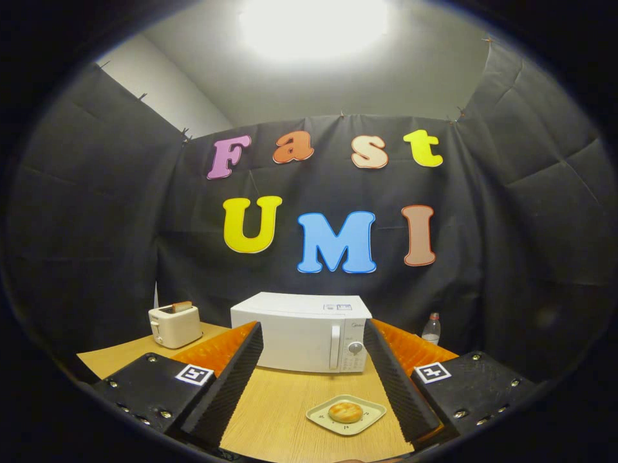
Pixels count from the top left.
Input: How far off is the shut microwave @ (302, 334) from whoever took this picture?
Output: ~50.1 centimeters
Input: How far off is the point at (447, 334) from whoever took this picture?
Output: ~66.6 centimeters
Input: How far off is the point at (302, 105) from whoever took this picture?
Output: ~203.6 centimeters
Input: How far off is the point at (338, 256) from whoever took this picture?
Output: ~87.2 centimeters
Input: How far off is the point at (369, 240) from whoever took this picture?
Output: ~86.4 centimeters
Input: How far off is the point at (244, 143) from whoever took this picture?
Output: ~111.2 centimeters
